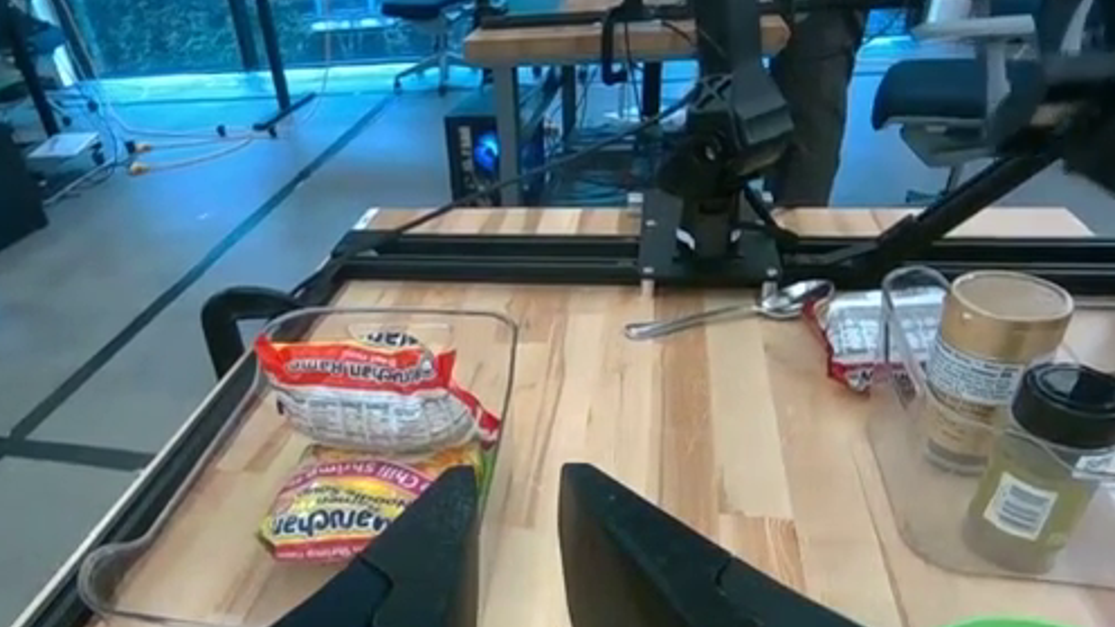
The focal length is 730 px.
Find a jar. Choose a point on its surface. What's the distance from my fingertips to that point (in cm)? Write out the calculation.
Where the fingertips would meet: at (528, 498), depth ≈ 11.0 cm
Jar: at (1073, 407), depth ≈ 33.7 cm
Ahead = object depth − fingertip depth = 33.7 − 11.0 = 22.7 cm
Right of the fingertips ≈ 27.7 cm
Down from the fingertips ≈ -0.2 cm
Distance = √(ahead² + right² + down²) = √(22.7² + 27.7² + (-0.2)²) = 35.8 cm
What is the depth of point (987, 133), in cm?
36.9
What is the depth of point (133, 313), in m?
2.640
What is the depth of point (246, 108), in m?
4.803
